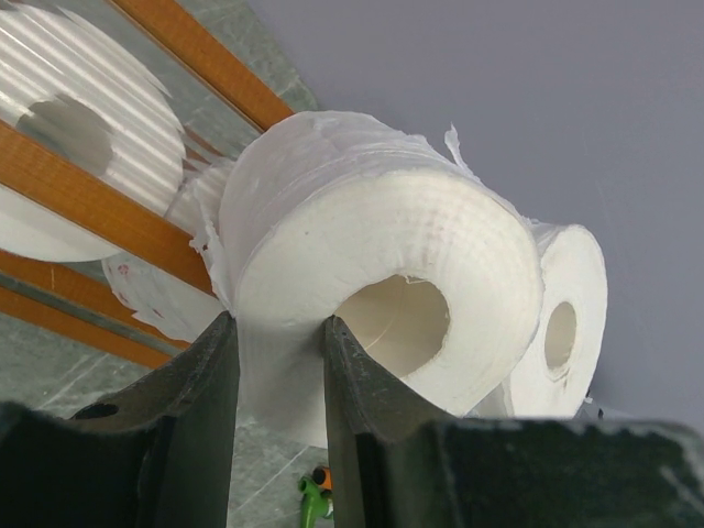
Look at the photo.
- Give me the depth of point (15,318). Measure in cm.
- Roughly 41 cm.
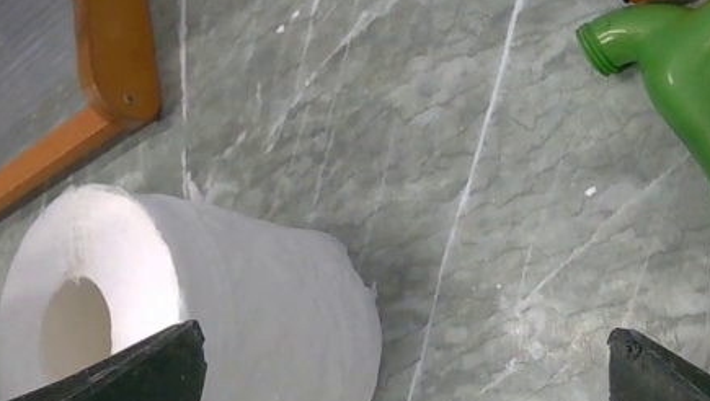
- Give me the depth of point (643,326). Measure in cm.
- Roughly 23 cm.
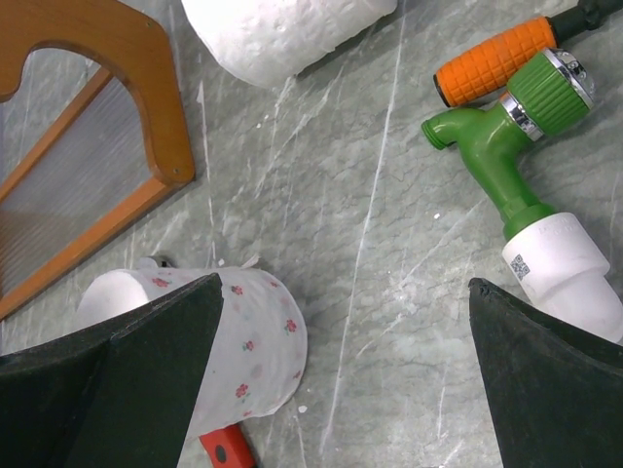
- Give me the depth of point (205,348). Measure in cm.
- Roughly 14 cm.
